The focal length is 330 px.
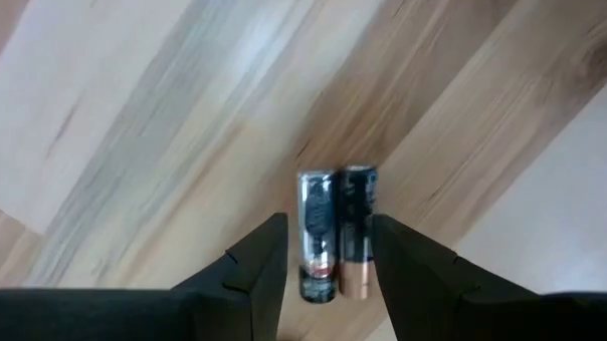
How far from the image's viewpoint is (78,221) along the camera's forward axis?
0.13m

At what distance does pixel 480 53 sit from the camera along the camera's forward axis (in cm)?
11.2

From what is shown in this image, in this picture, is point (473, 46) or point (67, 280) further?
point (67, 280)

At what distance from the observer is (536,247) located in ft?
0.42

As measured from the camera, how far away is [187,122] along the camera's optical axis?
0.12 meters

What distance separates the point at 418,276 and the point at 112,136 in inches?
4.46

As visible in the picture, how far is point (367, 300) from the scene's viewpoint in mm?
133

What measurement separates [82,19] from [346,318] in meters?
0.15

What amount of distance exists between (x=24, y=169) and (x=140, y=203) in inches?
1.79

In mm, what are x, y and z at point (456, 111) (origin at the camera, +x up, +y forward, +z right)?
(21, 116, 55)

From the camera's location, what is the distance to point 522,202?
0.403ft

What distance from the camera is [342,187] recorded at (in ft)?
0.38

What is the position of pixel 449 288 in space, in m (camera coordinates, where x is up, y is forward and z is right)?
(-0.022, 0.061, 0.027)

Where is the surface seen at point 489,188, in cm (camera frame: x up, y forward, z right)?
(-0.7, 12.2, 7.0)

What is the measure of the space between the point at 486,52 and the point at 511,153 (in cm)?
3.8

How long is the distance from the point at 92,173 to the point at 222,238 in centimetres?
5.5

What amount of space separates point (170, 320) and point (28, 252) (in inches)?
5.41

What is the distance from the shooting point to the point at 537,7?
109 mm

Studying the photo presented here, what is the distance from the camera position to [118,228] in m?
0.13
